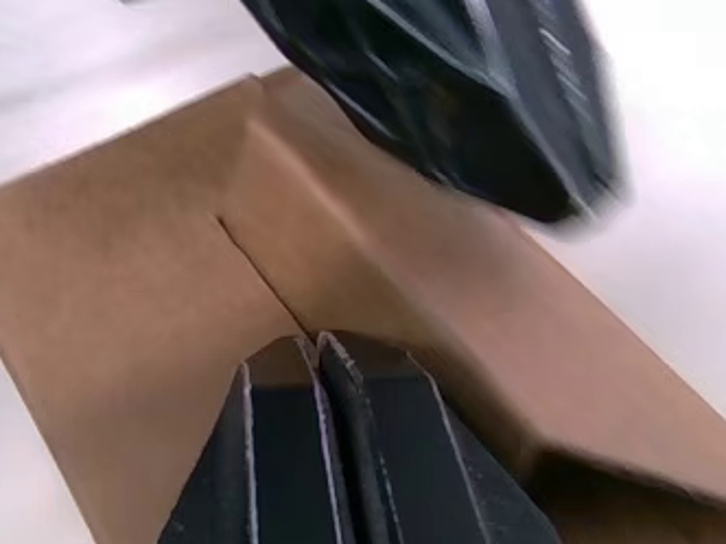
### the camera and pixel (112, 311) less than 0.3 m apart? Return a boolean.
true

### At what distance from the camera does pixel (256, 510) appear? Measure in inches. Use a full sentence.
Along the camera's viewing axis, pixel (256, 510) is 2.5 in out.

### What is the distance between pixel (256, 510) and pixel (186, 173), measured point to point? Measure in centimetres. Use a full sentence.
Pixel (186, 173) lies at a distance from pixel (256, 510) of about 6.7 cm.

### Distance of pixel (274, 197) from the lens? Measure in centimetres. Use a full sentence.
From where the picture was taken, pixel (274, 197) is about 11.2 cm away.

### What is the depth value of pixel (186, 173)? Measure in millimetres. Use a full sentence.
Looking through the camera, pixel (186, 173) is about 120 mm away.

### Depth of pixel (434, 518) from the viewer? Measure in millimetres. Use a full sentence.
Measured from the camera, pixel (434, 518) is 66 mm away.

